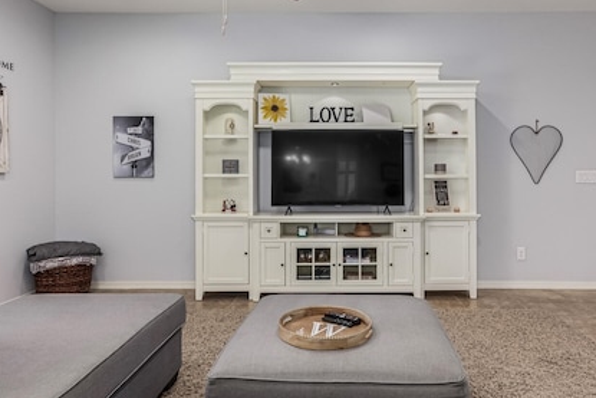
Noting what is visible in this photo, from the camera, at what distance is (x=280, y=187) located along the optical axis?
400cm

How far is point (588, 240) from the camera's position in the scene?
396cm

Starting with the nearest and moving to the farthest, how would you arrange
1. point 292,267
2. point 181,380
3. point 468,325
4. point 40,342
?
point 40,342 < point 181,380 < point 468,325 < point 292,267

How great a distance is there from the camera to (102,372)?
162 centimetres

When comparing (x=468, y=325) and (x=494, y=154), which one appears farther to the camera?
(x=494, y=154)

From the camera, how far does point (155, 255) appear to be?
436 centimetres

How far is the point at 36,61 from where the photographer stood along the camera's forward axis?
4.08m

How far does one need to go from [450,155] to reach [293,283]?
192 cm

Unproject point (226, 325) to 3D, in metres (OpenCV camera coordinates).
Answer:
(-0.51, 0.92, 3.29)

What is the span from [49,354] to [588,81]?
4.62m

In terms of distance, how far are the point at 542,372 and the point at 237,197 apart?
2.88 meters

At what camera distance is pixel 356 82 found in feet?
12.7

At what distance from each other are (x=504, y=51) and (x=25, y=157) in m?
4.55

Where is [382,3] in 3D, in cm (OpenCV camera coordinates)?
(78, -180, 375)

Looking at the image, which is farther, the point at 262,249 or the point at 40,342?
the point at 262,249

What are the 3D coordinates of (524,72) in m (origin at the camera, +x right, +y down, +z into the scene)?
(2.22, -1.23, 3.92)

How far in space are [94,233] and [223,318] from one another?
1.79 metres

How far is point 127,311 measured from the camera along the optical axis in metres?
2.15

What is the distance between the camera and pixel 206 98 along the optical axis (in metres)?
3.88

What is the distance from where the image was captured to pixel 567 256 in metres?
4.00

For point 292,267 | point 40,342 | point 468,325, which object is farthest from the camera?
point 292,267

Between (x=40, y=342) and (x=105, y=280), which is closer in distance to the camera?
(x=40, y=342)

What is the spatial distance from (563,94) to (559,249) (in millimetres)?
1508
